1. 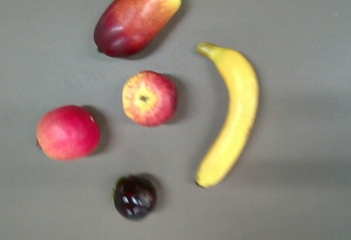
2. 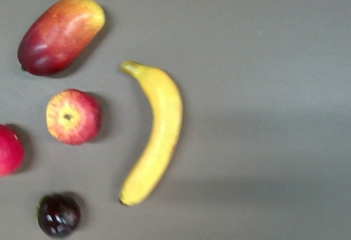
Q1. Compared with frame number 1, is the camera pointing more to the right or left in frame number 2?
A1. right

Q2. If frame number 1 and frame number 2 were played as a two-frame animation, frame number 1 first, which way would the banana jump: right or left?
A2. left

